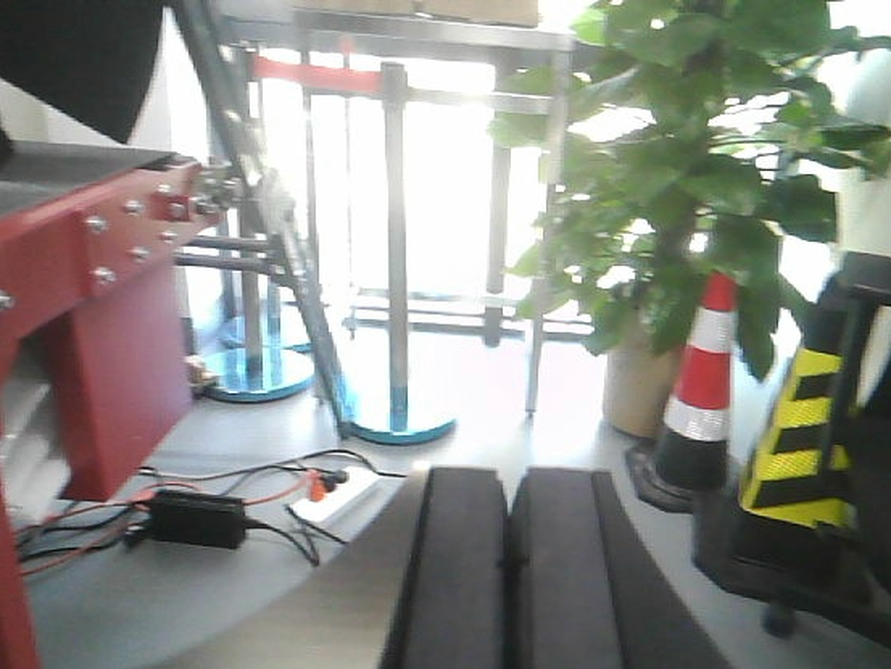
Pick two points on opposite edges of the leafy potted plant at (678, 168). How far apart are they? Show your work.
Actual size ≈ 61.2 cm
Opposite edges: (566, 139), (834, 208)
Apparent size = √((834 - 566)² + (208 - 139)²) = 277 px
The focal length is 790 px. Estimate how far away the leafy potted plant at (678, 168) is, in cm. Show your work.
Distance = focal length · actual size / apparent size = 790 · 61.2 / 277 = 174.5 cm
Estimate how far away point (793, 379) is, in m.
1.398
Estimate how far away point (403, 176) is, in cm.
173.4
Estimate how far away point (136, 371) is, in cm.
95.6
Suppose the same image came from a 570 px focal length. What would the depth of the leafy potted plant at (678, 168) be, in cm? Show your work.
Distance = focal length · actual size / apparent size = 570 · 61.2 / 277 = 125.9 cm
